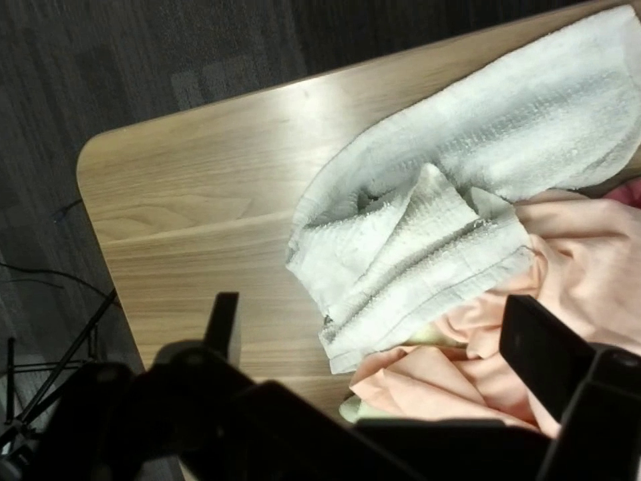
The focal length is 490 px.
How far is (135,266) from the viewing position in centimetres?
49.9

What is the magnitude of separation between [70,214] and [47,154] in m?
0.177

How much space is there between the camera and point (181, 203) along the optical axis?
463 millimetres

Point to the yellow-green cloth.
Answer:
(364, 409)

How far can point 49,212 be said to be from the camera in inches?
54.53

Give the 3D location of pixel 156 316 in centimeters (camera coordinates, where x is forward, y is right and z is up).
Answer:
(51.5, -17.7, -8.2)

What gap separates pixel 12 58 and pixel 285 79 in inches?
29.66

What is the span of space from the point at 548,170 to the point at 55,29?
4.092 ft

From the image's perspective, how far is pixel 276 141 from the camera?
0.424 metres

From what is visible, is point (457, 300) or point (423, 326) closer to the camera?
point (457, 300)

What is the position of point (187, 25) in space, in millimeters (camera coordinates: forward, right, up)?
(1098, -303, 490)

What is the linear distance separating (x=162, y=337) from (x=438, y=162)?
342 mm

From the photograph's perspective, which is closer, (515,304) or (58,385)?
(515,304)

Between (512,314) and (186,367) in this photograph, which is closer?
(186,367)

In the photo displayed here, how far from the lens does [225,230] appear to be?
1.522 feet

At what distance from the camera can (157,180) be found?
460mm

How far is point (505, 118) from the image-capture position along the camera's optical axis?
1.211 ft

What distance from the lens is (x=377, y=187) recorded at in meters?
0.398
